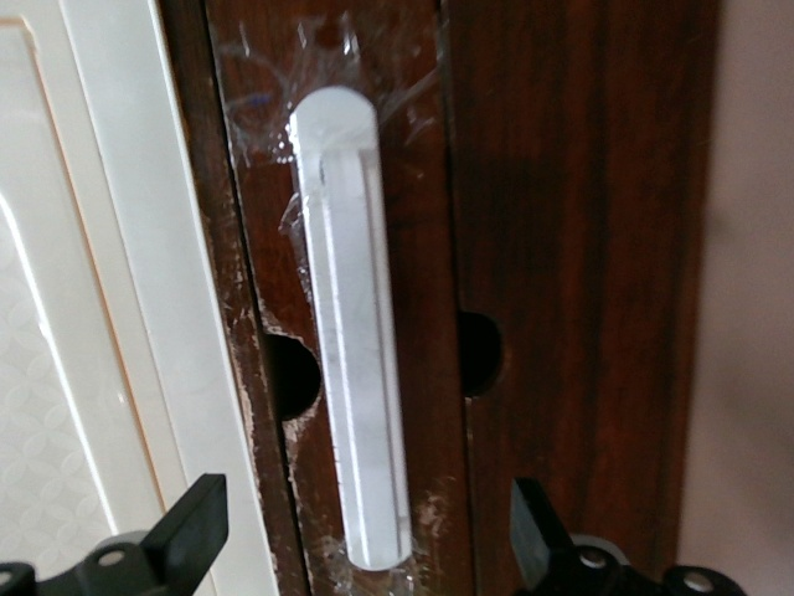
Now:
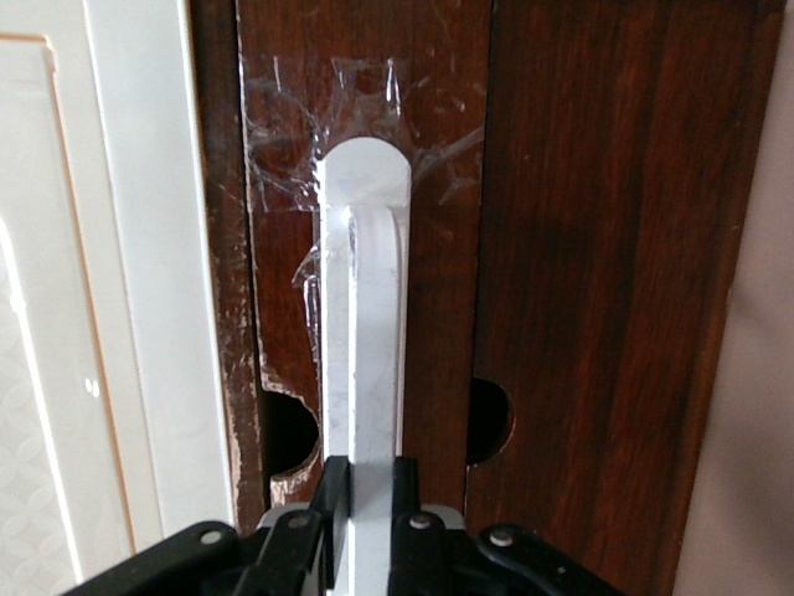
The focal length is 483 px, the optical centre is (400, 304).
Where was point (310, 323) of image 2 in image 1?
[300, 267]
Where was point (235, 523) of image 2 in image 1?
[253, 473]
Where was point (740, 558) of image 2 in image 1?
[736, 460]
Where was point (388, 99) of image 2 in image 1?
[347, 51]
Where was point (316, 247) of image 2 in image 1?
[297, 194]
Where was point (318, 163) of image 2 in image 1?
[290, 116]
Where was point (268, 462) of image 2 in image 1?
[278, 407]
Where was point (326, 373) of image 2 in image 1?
[319, 311]
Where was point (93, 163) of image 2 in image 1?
[82, 135]
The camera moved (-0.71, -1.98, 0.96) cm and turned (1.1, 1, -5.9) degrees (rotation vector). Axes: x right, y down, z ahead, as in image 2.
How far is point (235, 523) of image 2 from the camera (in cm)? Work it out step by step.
Same point in image 1: (253, 473)
Lens distortion: small
Corrected for the turn = (253, 473) rotated by (-1.1, -1, 5.9) degrees = (225, 468)
Parallax in y = 468 - 523 = -55 px
Pixels from centre = 468 - 304 = 164 px
Depth = (focal length · move down - pixels from centre · move ahead) / parallax = (483 · (-1.98) - 164 · 0.96) / (-55) = (-956.34 - 157.44) / (-55) = -1113.78 / (-55) = 20.3 cm
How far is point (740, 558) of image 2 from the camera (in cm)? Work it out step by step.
Same point in image 1: (736, 460)
Lens distortion: small
Corrected for the turn = (736, 460) rotated by (-1.1, -1, 5.9) degrees = (708, 502)
Parallax in y = 502 - 558 = -56 px
Pixels from centre = 502 - 304 = 198 px
Depth = (focal length · move down - pixels from centre · move ahead) / parallax = (483 · (-1.98) - 198 · 0.96) / (-56) = (-956.34 - 190.08) / (-56) = -1146.42 / (-56) = 20.5 cm
